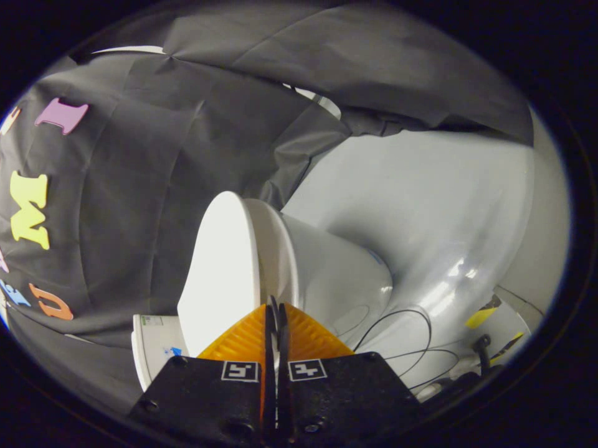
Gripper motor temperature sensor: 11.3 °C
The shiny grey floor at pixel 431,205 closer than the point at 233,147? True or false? True.
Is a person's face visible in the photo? No, there isn't one.
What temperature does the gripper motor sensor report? The gripper motor sensor reports 11.3 °C.
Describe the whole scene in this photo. A gripper with orange and black fingers points toward a white, rounded object with a flat, oval lid-like part. Behind it are a draped black sheet with colourful letters on it and a shiny grey surface. A thin dark cable and some yellow-and-black pieces are at the lower right.
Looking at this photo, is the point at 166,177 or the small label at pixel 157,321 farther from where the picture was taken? point at 166,177
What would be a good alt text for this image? Fisheye view of a robot gripper facing a white rounded object, with black sheeting and a shiny grey surface behind it.
